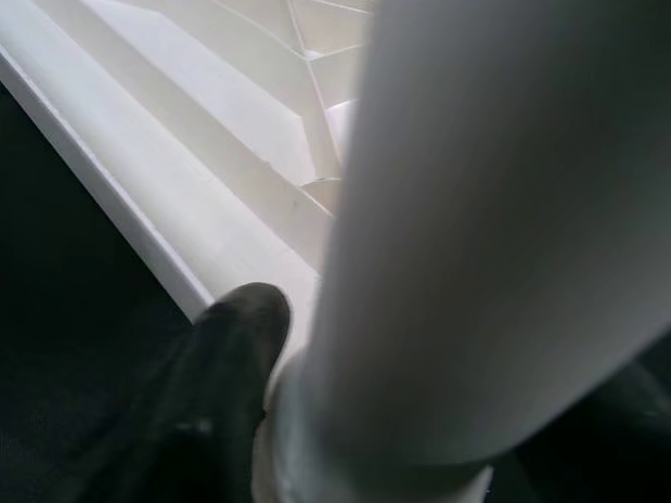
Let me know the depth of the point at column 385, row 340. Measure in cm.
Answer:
about 7 cm
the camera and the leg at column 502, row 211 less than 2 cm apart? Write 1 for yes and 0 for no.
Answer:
0
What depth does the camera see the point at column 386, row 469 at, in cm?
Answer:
about 7 cm
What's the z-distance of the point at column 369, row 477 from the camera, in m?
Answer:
about 0.07 m
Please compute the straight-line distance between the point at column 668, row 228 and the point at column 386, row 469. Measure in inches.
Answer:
about 2 in
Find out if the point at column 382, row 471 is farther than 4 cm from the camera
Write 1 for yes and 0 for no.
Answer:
1
